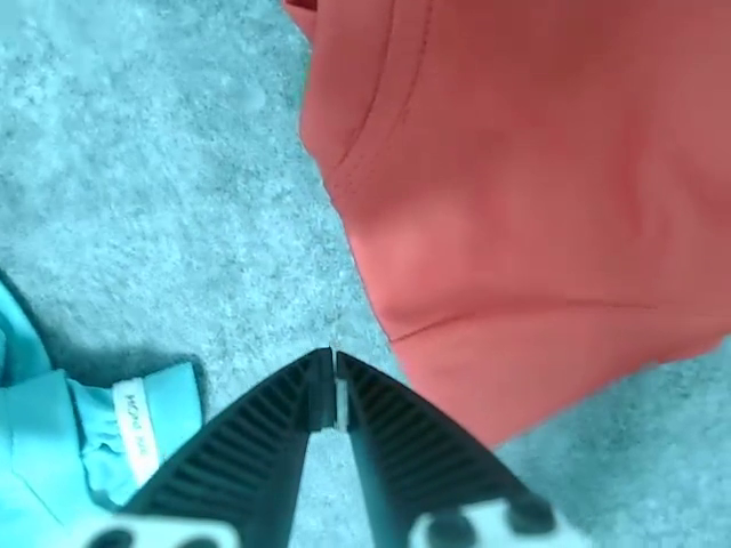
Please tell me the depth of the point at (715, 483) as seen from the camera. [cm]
23.8 cm
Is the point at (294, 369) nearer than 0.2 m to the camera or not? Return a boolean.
true
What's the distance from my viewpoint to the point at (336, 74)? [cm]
15.9 cm
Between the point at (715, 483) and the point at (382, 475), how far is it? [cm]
22.7 cm
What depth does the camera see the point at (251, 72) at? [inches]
6.2 in
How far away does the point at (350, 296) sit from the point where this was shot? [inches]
7.5 in
